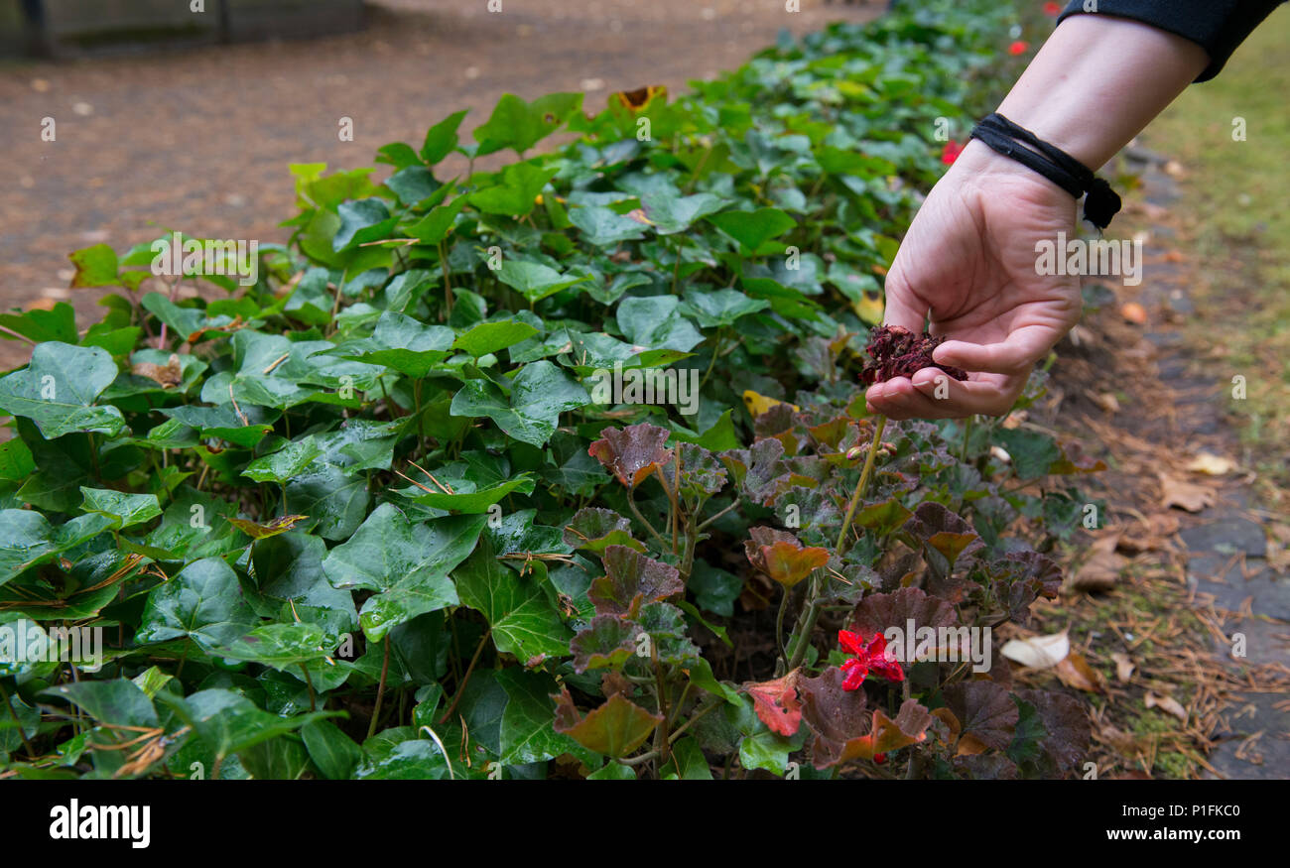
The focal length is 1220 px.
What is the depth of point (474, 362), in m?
0.53
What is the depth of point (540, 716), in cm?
45.6
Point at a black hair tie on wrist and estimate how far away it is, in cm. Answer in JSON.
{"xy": [1052, 167], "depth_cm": 51.1}
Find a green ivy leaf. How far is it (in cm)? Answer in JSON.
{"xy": [524, 401], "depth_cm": 52.3}
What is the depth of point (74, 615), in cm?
45.4
